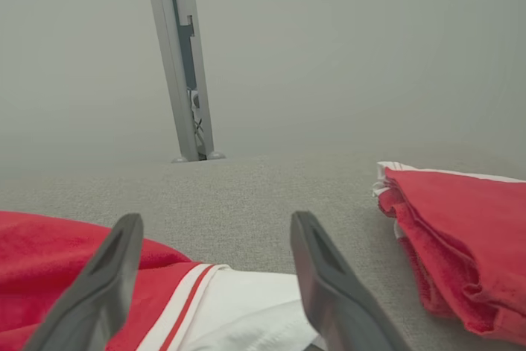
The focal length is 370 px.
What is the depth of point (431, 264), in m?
0.20
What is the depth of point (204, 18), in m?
0.64
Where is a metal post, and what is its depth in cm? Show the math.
Position in the image: (170, 28)
Edge pixels: (156, 29), (196, 22)
Size in pixels = √((196 - 156)² + (29 - 22)²) = 41 px
Real size ≈ 7.0 cm
Depth = focal length · real size / size in pixels = 370 · 7.0 / 41 = 63.2 cm
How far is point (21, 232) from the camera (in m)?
0.24
